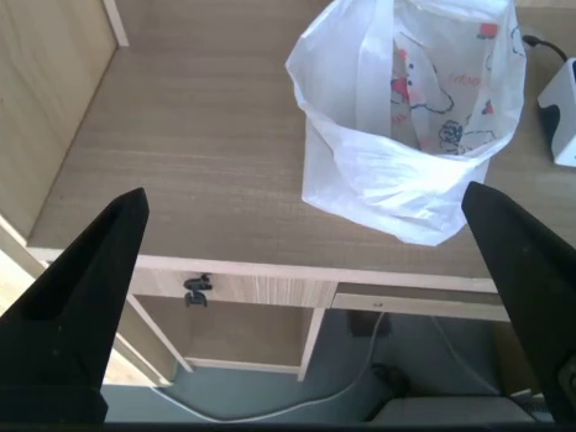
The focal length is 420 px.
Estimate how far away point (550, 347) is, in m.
0.088
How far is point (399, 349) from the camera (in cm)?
100.7
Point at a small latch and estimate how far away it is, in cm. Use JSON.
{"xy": [198, 284], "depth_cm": 42.4}
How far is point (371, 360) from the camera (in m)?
0.993
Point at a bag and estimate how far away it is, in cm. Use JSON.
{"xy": [407, 64], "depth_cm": 50.4}
